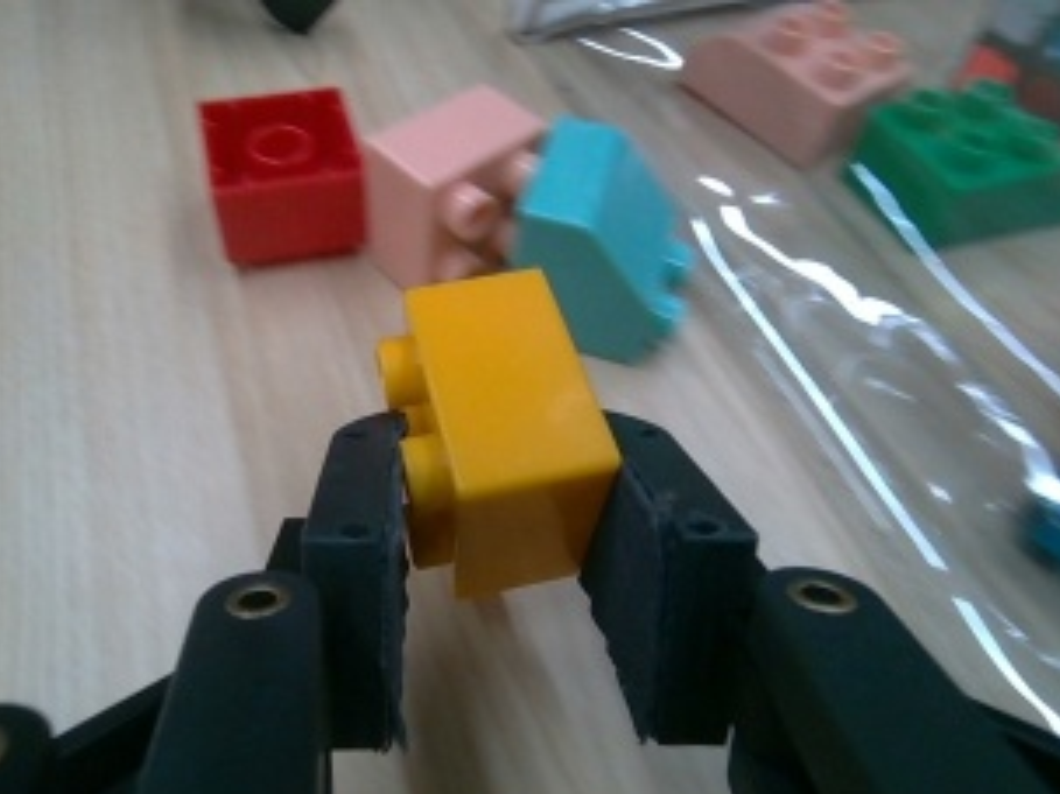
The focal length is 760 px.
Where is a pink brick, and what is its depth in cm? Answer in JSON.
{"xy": [456, 173], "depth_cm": 13.8}
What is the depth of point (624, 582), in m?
0.083
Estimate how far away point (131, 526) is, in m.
0.131
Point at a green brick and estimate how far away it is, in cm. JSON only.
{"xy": [977, 159], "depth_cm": 16.2}
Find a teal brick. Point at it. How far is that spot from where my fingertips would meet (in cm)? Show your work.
Where the fingertips would meet: at (493, 464), depth ≈ 11.2 cm
Teal brick: at (599, 239), depth ≈ 13.1 cm
Forward = object depth - fingertip depth = 13.1 - 11.2 = 1.9 cm
Right of the fingertips ≈ 2.0 cm
Down from the fingertips ≈ -3.8 cm
Distance = √(forward² + right² + down²) = √(1.9² + 2.0² + (-3.8)²) = 4.7 cm
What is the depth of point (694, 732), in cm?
7.7
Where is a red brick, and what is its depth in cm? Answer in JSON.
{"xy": [281, 169], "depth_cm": 15.4}
